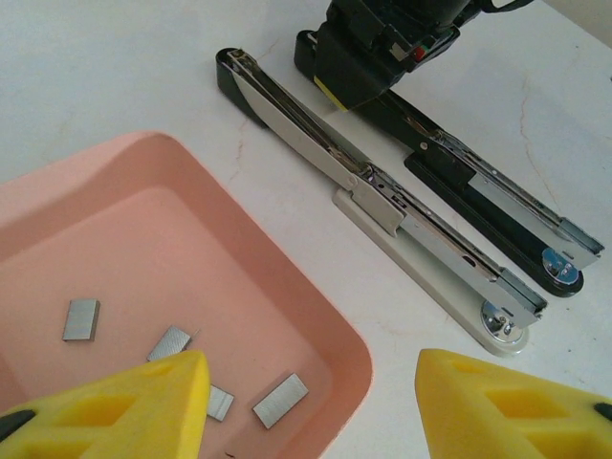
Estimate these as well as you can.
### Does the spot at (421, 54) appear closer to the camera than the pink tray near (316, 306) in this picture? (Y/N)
N

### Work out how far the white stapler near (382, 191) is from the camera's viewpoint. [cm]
23.8 cm

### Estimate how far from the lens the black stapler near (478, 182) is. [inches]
10.5 in

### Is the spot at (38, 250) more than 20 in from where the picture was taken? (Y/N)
N

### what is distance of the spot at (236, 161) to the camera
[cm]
26.3 cm

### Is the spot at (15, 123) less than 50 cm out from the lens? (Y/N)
Y

